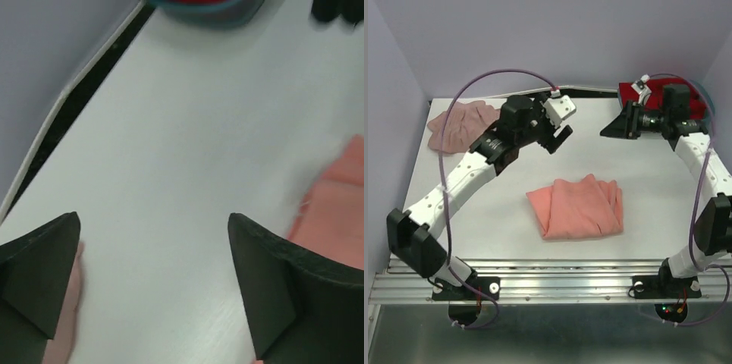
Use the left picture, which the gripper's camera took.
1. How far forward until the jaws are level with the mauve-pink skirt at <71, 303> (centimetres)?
I'd say 6.6 cm.
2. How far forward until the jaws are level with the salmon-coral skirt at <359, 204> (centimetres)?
I'd say 12.3 cm.
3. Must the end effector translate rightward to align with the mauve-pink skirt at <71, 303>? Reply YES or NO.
NO
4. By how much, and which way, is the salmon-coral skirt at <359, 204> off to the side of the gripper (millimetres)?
Something like 242 mm to the right.
